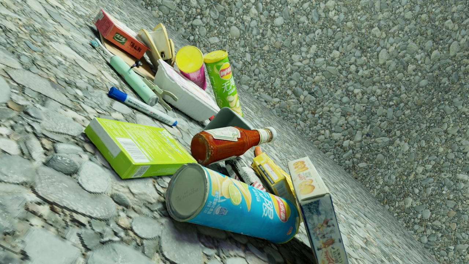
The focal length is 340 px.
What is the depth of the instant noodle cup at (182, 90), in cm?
82.4
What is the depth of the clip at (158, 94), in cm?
71.5
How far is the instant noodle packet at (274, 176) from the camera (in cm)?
81.9
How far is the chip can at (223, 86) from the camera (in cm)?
98.5
